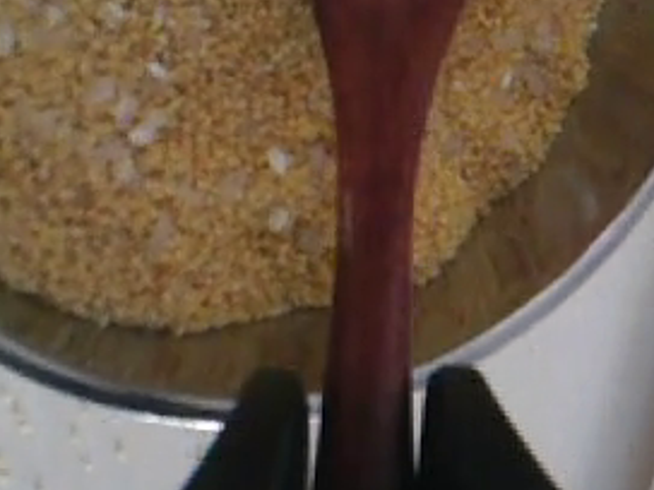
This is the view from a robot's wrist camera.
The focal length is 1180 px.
[request] What depth would a depth sensor at the camera report for the surface at x=431, y=380?
[reply] 11.9 cm
[request] What depth would a depth sensor at the camera report for the surface at x=66, y=159?
[reply] 14.5 cm
[request] What depth would a depth sensor at the camera report for the surface at x=265, y=337?
[reply] 15.8 cm
[request] What depth would a depth sensor at the camera report for the surface at x=349, y=342?
[reply] 10.5 cm
[request] What depth would a depth sensor at the camera report for the surface at x=128, y=212?
[reply] 14.9 cm
[request] What depth would a depth sensor at the camera report for the surface at x=501, y=126?
[reply] 17.5 cm
[request] Tell me the distance from the viewpoint to the surface at x=275, y=251.
[reply] 16.3 cm
